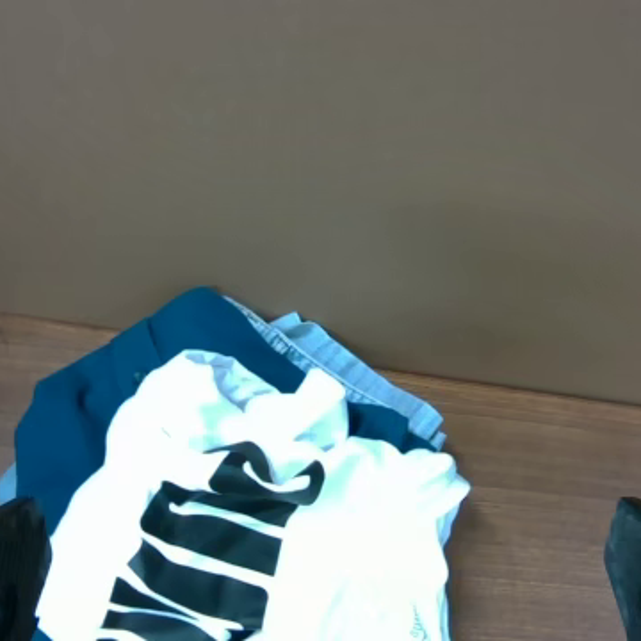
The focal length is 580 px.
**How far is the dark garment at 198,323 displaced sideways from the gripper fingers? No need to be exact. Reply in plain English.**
The TCP must translate sideways to align with the dark garment at 198,323, by 10 centimeters left.

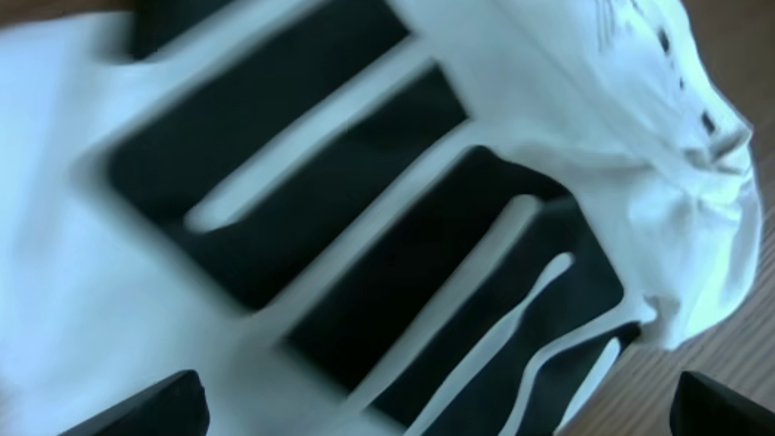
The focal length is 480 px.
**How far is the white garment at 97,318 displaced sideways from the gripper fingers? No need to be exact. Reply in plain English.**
The TCP must translate sideways to align with the white garment at 97,318, by 11 centimeters left.

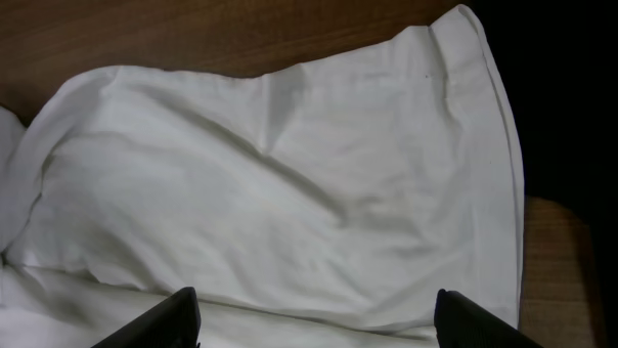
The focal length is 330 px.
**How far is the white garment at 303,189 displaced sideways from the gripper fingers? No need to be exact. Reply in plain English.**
The TCP must translate sideways to align with the white garment at 303,189, by 2 centimeters left.

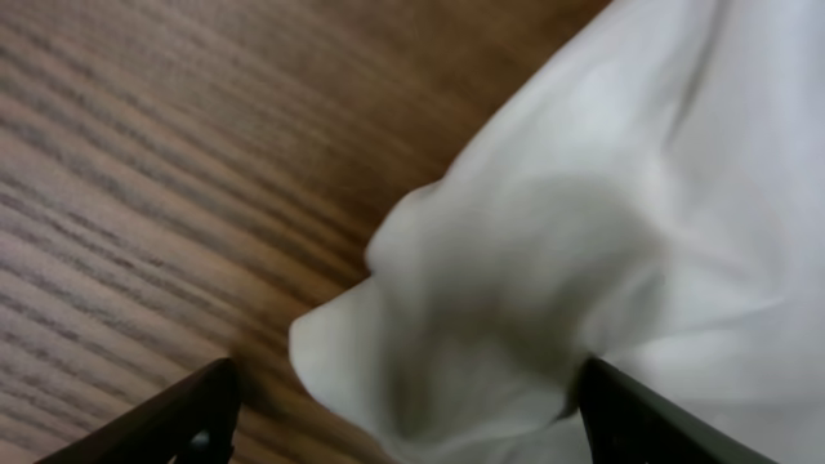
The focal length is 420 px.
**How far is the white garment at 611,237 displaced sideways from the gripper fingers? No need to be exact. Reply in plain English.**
The TCP must translate sideways to align with the white garment at 611,237, by 5 centimeters right.

